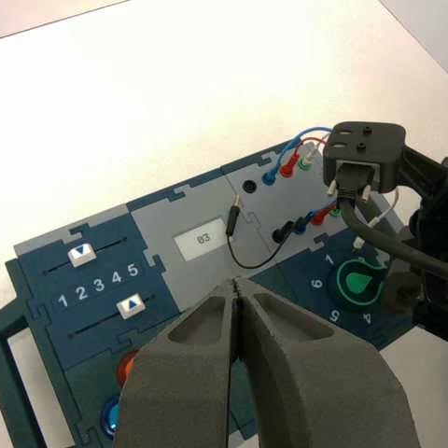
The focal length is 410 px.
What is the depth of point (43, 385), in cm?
33.6
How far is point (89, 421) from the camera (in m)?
0.29
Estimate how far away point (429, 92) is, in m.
0.63
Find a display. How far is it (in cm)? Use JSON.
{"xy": [201, 239], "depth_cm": 36.7}
